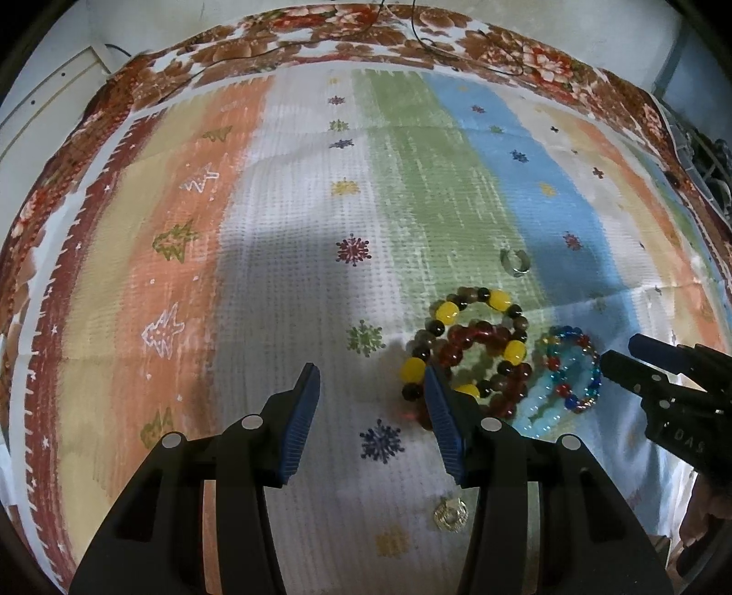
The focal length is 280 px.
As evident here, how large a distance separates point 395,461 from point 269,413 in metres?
0.078

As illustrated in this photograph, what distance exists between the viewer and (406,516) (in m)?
0.113

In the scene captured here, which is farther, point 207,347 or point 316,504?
point 207,347

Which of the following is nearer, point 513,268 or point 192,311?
point 192,311

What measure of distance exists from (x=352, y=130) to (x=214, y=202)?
149 mm

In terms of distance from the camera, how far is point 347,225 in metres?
0.187

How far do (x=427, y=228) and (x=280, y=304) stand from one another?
0.112 metres

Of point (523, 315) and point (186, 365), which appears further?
point (523, 315)

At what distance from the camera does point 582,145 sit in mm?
301

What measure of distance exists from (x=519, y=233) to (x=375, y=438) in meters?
0.182

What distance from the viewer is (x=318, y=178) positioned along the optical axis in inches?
8.10

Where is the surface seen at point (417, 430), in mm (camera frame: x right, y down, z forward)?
(24, 67, 135)

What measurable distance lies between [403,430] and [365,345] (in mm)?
51

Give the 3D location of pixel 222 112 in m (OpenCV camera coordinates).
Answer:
(-0.187, -0.238, 0.257)

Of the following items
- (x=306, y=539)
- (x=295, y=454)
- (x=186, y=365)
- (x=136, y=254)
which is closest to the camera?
(x=295, y=454)

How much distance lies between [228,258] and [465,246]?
0.163 metres

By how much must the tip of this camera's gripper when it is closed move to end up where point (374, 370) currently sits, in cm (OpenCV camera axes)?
(0.2, 0.2, 1.7)

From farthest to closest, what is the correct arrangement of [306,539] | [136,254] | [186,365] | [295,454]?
[136,254], [186,365], [306,539], [295,454]

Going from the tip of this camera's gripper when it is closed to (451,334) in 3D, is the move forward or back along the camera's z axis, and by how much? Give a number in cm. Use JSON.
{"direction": "forward", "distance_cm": 2.8}

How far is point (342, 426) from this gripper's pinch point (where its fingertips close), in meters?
0.032

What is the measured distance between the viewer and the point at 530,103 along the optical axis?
34.3 cm

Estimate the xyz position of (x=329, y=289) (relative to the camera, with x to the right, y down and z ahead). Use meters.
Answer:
(-0.025, -0.007, 0.166)

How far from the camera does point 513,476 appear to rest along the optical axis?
0.053 metres

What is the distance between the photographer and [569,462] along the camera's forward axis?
54 mm

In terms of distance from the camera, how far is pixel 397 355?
0.500 ft

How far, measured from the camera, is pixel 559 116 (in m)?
0.344

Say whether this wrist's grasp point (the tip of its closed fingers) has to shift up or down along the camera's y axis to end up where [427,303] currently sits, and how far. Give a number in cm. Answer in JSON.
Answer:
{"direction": "up", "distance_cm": 3.4}
